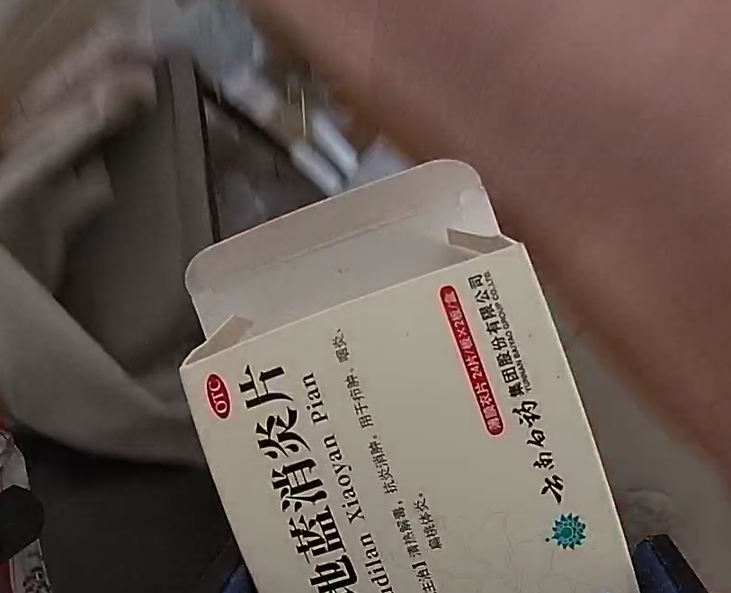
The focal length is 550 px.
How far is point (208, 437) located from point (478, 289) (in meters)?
0.06

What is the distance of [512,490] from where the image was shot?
3.57 inches

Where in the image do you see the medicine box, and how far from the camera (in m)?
[429,502], 0.092 m

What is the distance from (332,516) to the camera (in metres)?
0.09

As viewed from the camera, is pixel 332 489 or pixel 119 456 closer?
pixel 332 489

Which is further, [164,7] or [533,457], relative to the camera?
[164,7]

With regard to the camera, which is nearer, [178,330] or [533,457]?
[533,457]

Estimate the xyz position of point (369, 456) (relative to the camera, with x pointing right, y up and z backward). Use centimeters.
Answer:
(0.0, -2.8, -9.5)

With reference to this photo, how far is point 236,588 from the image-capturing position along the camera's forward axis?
0.09 m

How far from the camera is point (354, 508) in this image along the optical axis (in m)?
0.09

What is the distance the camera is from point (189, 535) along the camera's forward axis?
0.68m

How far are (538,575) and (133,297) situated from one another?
1.655ft

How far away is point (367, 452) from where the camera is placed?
0.10 m

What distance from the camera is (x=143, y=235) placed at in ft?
1.73

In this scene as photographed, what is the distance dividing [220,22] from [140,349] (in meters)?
0.40

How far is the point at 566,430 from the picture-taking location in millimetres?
91

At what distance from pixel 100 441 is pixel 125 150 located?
325 millimetres

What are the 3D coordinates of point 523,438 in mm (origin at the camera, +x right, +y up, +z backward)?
(28, -25, -92)
